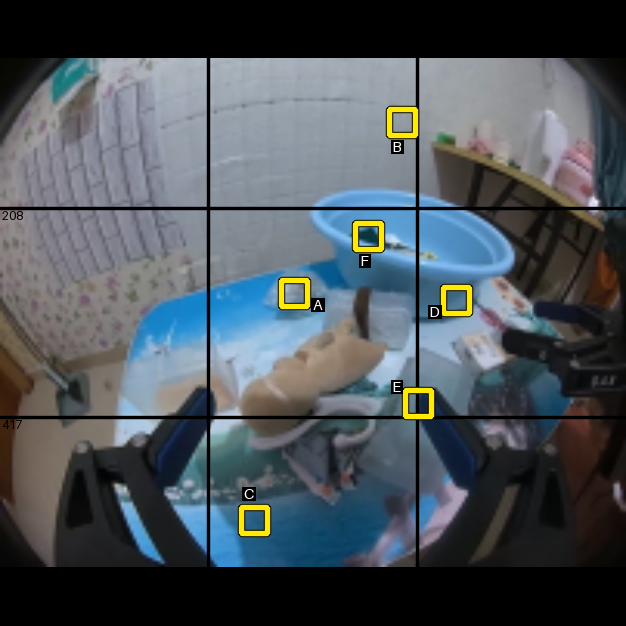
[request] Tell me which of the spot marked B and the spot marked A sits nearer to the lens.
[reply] spot marked A
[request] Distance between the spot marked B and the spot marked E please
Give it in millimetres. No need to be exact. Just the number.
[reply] 864
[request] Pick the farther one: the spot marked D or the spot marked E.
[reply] spot marked D
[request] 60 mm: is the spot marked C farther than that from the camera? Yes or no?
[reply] yes
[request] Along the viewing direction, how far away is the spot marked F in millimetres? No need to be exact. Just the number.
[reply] 235
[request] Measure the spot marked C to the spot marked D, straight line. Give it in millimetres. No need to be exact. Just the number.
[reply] 275
